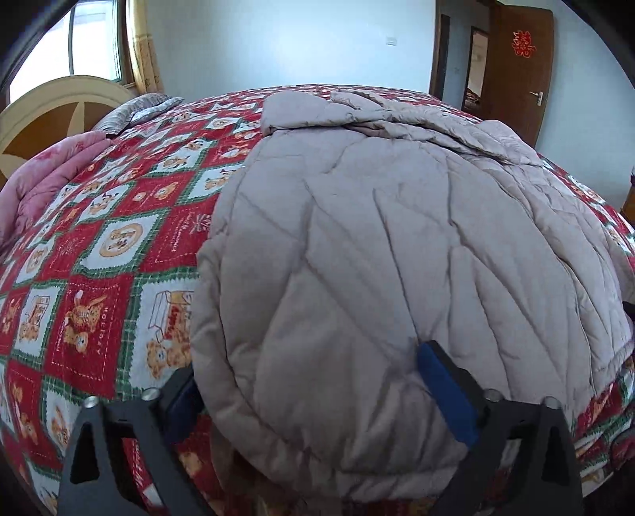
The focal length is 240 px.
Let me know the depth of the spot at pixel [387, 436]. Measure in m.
0.073 m or so.
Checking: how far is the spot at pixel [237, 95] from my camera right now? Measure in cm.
Looks like 90.8 cm.
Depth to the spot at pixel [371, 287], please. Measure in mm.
It's about 105 mm away.
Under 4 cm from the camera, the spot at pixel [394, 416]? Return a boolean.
false
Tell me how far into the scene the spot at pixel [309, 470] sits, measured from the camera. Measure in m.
Somewhere near 0.072 m.
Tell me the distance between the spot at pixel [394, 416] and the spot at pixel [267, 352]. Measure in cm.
Around 5.4 cm, point to point.
